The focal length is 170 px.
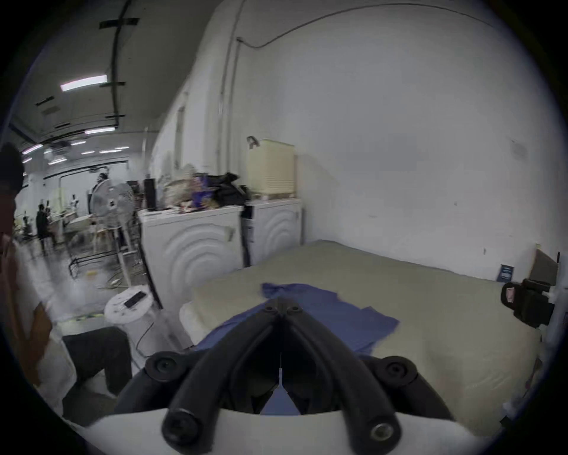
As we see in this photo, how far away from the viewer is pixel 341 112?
1.128 meters

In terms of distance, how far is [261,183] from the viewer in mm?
1289

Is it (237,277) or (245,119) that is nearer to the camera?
(237,277)

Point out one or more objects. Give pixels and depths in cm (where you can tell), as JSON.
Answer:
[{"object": "shirt", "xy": [332, 311], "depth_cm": 57.0}, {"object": "round stool", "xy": [129, 304]}, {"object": "fan", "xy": [112, 200]}]

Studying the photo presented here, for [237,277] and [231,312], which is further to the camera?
[237,277]

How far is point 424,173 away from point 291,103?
1.388 m

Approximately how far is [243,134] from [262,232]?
1.385 metres

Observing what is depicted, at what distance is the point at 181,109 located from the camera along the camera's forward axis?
1914 millimetres

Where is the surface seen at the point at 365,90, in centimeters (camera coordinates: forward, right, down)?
(94.0, 65.0, -109.8)

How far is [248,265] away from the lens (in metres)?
1.133

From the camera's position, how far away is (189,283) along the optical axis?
0.770 m

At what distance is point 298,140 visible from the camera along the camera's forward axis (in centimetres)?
147.1

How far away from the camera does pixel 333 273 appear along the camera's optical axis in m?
0.856

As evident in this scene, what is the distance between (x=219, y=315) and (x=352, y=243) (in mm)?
1123

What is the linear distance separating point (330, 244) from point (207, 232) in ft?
2.985

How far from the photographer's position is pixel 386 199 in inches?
42.15

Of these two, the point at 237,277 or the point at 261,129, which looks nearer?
the point at 237,277

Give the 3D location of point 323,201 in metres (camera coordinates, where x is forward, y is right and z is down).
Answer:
(1.436, 0.342, -0.236)
